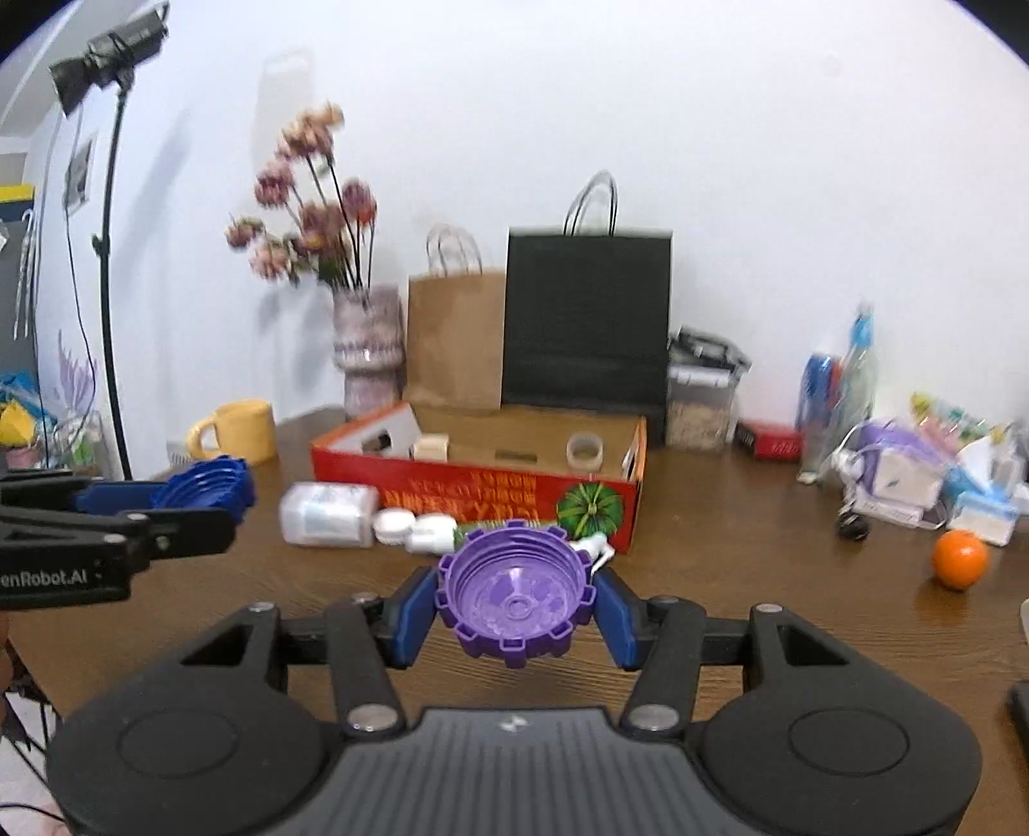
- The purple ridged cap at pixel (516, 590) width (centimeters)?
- 4.5 centimeters wide.
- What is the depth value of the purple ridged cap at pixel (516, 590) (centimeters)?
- Approximately 14.8 centimeters.
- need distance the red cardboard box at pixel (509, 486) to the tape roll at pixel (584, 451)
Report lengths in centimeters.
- I get 22.7 centimeters.
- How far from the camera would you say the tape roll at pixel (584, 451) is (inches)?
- Its depth is about 24.5 inches.
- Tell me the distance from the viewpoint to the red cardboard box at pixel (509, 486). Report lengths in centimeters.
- Around 42.1 centimeters.
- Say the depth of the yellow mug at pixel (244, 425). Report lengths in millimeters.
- Close to 600 millimeters.
